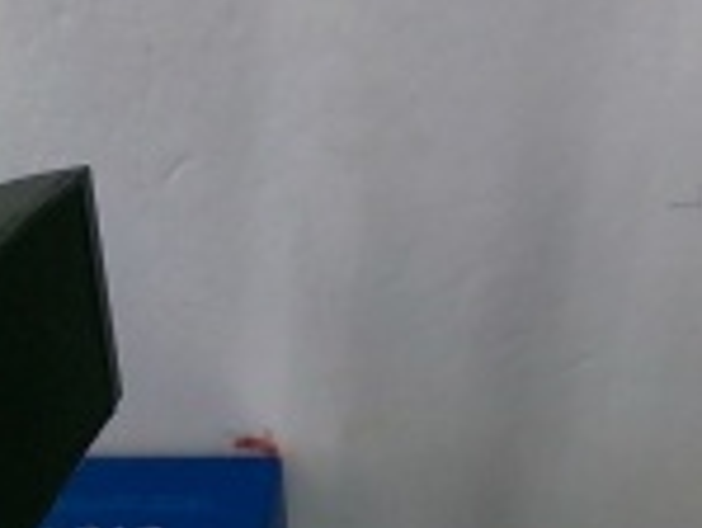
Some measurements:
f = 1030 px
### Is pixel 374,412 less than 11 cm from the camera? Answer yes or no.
No

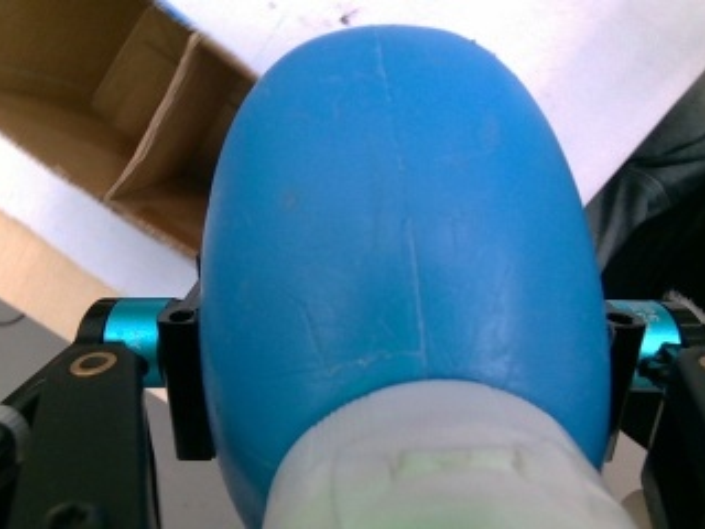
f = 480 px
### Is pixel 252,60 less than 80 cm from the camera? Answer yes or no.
Yes

